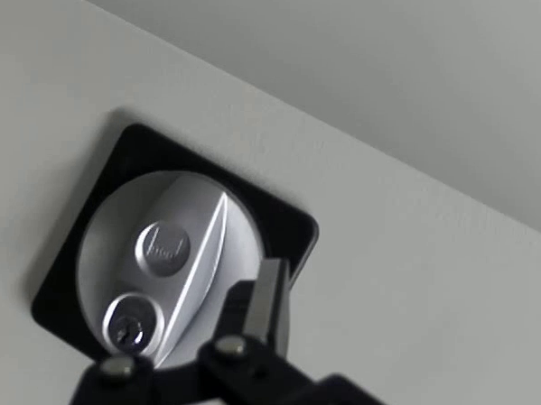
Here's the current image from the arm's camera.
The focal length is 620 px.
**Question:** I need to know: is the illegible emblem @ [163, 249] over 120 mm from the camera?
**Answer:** yes

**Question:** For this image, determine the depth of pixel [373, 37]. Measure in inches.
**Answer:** Estimated at 15.4 in.

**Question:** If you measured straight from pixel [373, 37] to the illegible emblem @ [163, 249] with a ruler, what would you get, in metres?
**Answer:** About 0.229 m, straight-line.

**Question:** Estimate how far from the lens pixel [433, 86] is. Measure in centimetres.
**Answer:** It's 37.6 cm away.

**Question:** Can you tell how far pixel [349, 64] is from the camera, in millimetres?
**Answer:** 389 mm.

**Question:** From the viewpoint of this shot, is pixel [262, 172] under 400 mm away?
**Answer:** yes

